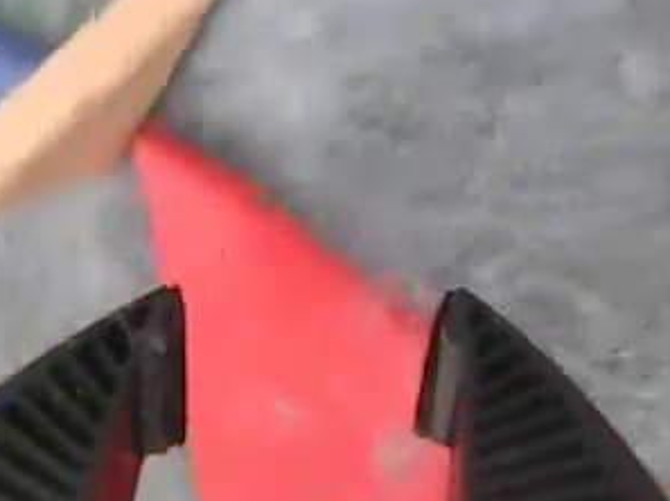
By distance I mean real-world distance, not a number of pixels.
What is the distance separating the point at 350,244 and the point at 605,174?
0.04m

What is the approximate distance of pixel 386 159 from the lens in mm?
148

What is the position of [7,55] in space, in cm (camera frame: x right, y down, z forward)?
(-4.3, -2.5, 12.9)

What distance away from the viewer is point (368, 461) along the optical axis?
6.76 inches

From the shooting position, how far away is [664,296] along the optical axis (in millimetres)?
164

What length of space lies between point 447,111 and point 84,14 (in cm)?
5.2

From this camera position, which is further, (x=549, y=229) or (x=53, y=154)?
(x=549, y=229)

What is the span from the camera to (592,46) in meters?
0.14

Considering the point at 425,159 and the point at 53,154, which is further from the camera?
the point at 425,159

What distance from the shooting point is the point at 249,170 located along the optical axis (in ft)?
0.48

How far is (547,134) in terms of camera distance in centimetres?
14.9

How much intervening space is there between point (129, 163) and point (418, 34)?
44 millimetres

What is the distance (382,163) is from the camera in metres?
0.15

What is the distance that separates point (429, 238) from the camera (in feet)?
0.51

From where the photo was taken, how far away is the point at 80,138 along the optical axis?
12.6 cm

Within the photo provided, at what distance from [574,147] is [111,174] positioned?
66 mm

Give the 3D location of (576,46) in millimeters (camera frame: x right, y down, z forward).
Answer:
(33, -28, 142)

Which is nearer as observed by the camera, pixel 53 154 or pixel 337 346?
pixel 53 154

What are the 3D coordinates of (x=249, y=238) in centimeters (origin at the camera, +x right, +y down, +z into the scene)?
(-1.2, -0.2, 14.7)

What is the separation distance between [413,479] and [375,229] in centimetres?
4.6
